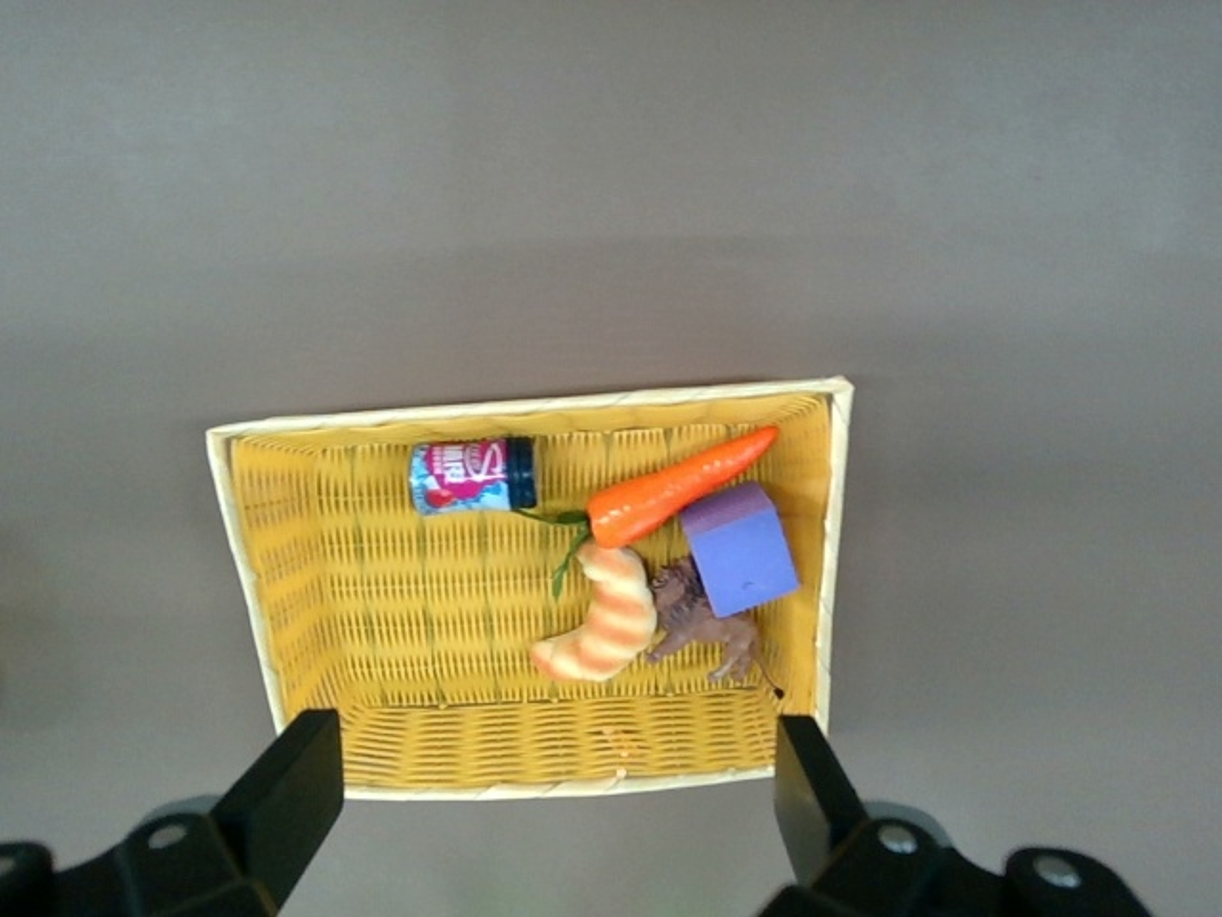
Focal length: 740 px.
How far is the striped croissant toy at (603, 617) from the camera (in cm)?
54.2
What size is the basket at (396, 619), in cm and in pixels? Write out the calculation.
Physical size ≈ 38.4 cm
Edges: (250, 620), (832, 577)
Apparent size = √((832 − 250)² + (620 − 577)²) = 584 px
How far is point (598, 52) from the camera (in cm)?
44.3
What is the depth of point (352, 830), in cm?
60.8
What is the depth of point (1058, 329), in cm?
50.7
